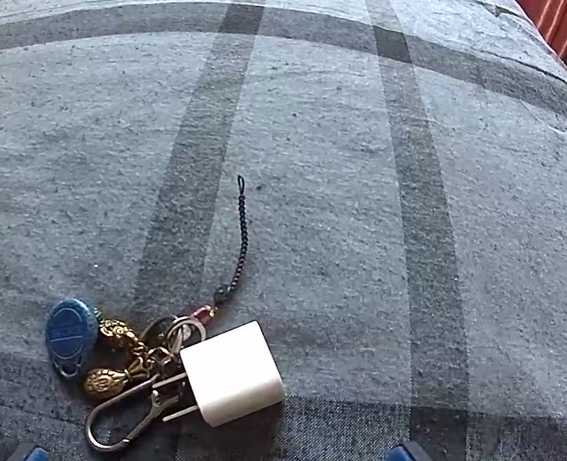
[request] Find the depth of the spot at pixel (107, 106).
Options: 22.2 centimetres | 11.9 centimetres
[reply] 22.2 centimetres
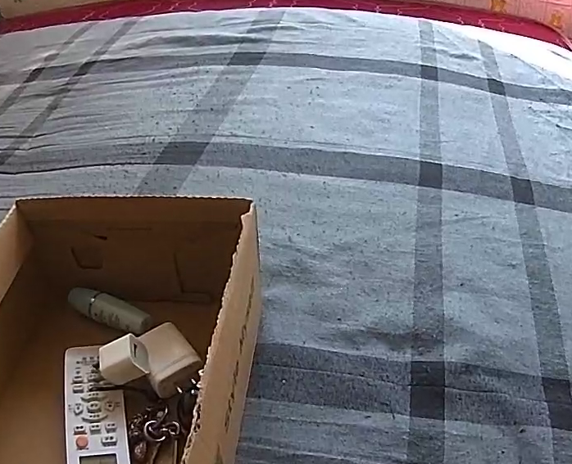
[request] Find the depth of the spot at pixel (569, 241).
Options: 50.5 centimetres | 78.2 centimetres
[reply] 50.5 centimetres
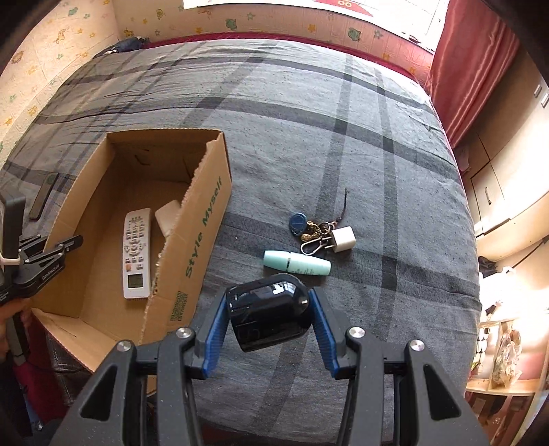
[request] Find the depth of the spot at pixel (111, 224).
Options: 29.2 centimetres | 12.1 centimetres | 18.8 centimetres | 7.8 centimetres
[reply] 29.2 centimetres
